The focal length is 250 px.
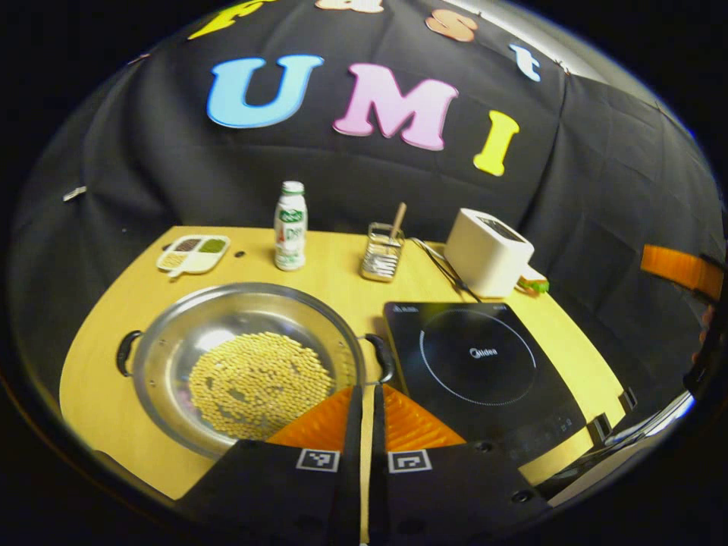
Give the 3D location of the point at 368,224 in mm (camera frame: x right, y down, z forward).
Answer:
(16, -180, 772)

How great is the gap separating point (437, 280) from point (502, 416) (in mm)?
411

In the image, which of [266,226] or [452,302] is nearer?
[452,302]

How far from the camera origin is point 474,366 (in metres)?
0.278

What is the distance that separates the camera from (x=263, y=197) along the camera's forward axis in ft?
2.120

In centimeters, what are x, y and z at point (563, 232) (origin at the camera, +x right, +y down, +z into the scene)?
(91.1, -21.9, 82.3)

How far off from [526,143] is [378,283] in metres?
0.818

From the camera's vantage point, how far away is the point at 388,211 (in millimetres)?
757

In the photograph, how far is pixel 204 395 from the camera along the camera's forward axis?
0.208 metres

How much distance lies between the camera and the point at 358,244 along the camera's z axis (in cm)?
67.9

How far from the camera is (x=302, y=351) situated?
30.0 centimetres

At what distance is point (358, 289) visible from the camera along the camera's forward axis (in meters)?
0.496

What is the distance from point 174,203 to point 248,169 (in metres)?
0.270

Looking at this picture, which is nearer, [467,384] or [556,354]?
[467,384]

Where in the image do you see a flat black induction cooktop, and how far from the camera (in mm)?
[480,368], 276 mm

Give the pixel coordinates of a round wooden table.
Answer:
[105,379]

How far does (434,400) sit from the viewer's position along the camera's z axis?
0.762ft

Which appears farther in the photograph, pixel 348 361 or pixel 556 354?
pixel 556 354

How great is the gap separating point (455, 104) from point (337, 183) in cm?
48.4
